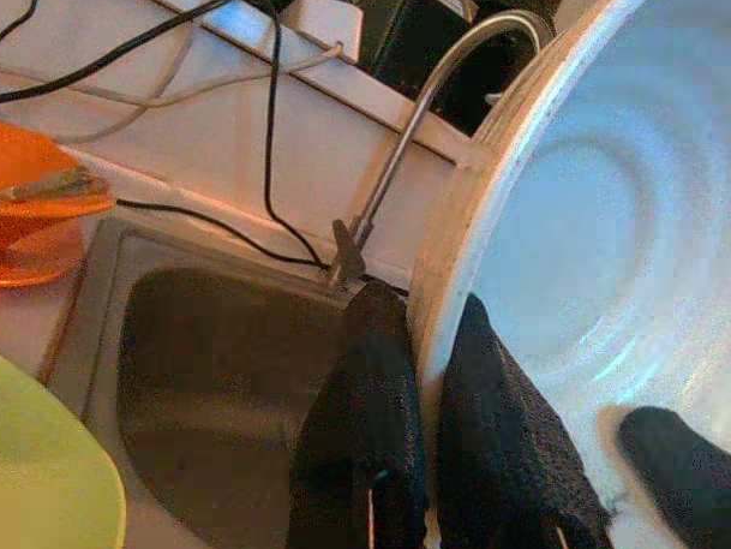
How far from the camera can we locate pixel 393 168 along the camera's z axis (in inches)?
21.78

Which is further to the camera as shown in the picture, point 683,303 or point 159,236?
point 159,236

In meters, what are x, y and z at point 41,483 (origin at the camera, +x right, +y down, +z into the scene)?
(-0.114, 0.074, 0.171)

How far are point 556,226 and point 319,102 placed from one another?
17.93 inches

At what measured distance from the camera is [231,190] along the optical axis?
551mm

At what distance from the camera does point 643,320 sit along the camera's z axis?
0.161 metres

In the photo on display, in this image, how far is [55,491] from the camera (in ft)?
0.554

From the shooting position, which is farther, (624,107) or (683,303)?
(683,303)

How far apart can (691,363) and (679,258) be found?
38 mm

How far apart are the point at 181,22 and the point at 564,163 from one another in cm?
40.8

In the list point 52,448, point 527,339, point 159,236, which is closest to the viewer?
point 527,339

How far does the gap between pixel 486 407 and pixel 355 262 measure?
1.596ft

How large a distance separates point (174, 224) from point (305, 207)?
0.151 m

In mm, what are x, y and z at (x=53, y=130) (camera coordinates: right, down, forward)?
(-297, -137, 462)

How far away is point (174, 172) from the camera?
52.1 cm

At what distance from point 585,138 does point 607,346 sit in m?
0.074

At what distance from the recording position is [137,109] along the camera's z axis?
47.4cm

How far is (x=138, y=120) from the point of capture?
48.4cm

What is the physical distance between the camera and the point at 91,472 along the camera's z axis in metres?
0.179

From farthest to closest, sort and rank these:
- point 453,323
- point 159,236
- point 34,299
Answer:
point 159,236 → point 34,299 → point 453,323

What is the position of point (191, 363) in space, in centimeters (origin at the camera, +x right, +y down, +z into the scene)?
(-17.4, 8.9, 48.6)

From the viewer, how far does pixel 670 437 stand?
150mm

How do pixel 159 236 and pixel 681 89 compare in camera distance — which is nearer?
pixel 681 89
